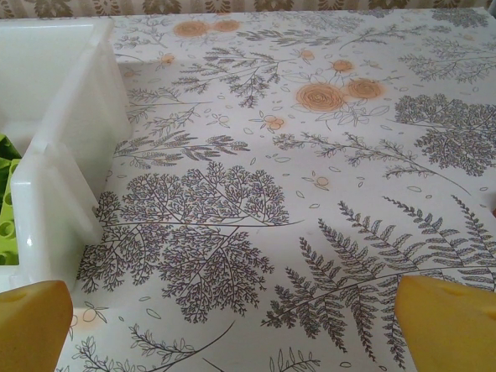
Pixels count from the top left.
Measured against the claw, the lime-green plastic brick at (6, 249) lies left.
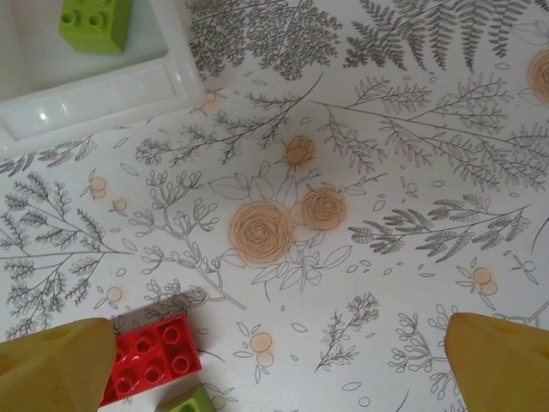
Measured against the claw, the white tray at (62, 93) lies left.
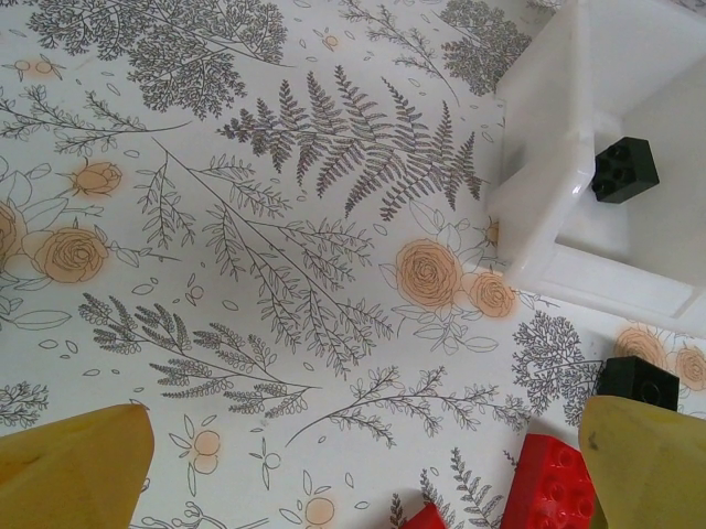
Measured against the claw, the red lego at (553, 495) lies right.
